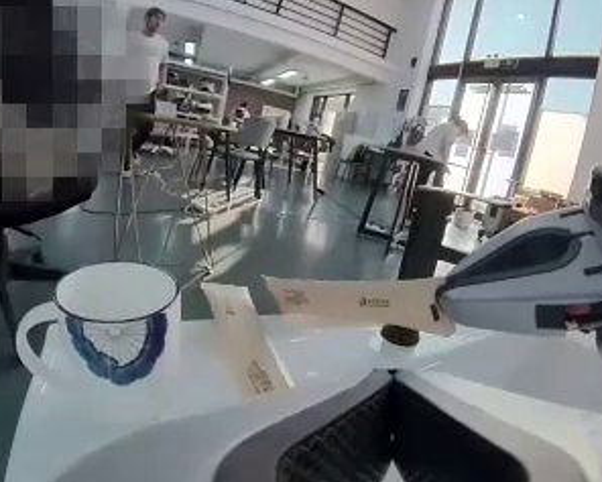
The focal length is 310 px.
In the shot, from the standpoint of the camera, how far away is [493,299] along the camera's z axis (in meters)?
0.14

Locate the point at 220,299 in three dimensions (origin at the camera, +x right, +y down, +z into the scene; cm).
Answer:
(-8.3, 6.0, 32.7)

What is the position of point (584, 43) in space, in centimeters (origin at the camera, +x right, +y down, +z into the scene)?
(361.3, -272.3, 246.9)

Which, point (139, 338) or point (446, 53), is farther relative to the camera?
point (446, 53)

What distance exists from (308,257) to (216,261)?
561 millimetres

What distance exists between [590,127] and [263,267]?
12.718 ft

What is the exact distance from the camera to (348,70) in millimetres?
5708

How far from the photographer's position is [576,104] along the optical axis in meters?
2.73

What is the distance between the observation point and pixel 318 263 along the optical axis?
191.5cm

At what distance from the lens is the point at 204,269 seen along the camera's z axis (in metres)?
1.56

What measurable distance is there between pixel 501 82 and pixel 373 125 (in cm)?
281.5

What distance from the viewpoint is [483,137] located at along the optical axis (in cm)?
420.8

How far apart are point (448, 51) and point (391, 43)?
56.82 inches

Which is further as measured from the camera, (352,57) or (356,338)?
(352,57)

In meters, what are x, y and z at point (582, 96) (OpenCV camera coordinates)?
(3.549, -1.928, 2.632)

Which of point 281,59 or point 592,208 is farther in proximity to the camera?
point 281,59

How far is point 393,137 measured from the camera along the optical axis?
5.84 meters

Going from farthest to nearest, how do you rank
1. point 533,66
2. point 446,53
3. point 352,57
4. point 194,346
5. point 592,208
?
1. point 352,57
2. point 446,53
3. point 533,66
4. point 194,346
5. point 592,208

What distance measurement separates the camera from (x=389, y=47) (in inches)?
229.60

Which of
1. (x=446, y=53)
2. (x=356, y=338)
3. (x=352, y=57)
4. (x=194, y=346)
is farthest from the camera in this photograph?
(x=352, y=57)

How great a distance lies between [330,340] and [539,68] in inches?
201.85

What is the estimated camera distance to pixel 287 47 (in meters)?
5.43

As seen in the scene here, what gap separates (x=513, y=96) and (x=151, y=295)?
17.350 feet
